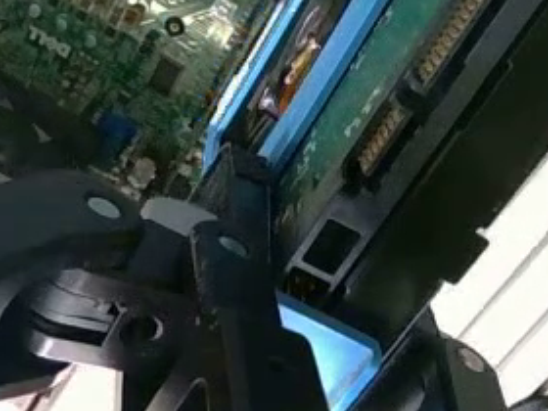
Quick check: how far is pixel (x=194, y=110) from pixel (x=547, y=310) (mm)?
283 mm.
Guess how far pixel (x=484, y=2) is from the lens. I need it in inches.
4.5 in.
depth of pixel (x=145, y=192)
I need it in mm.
476 mm.
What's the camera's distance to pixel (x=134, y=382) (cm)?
10.9 cm.
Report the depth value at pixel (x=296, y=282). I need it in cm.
13.2 cm.
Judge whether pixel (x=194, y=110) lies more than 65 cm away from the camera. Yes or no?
No.
